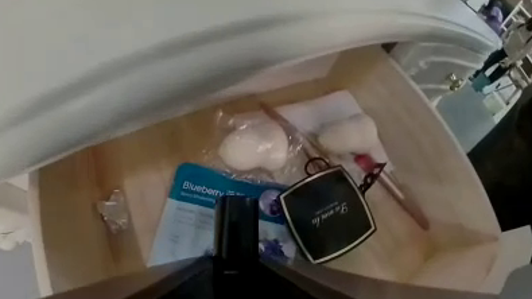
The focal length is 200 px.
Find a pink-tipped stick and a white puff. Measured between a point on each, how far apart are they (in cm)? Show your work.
Pink-tipped stick: pixel (402, 193), depth ≈ 17.2 cm
White puff: pixel (249, 144), depth ≈ 16.6 cm
Offset in the image plane ≈ 16.1 cm
Depth offset = 17.2 - 16.6 = 0.6 cm
Distance = √(offset in the image plane² + depth offset²) = √(16.1² + 0.6²) = 16.1 cm
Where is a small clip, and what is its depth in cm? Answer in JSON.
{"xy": [112, 210], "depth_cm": 16.2}
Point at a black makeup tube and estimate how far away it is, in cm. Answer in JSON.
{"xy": [235, 266], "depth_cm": 9.9}
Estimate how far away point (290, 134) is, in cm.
18.8
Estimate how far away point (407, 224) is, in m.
0.16
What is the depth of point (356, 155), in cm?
18.3
